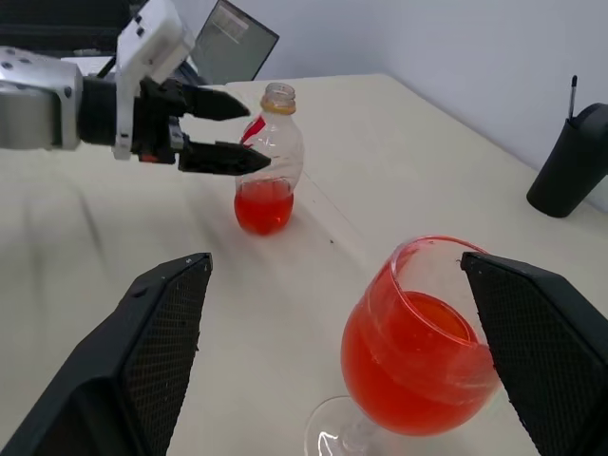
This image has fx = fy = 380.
How far from the camera would you say the red drink @ (262, 201) is? (in mm)

about 361 mm

Let's figure out how wide the red drink @ (262, 201) is. (in mm)

about 58 mm

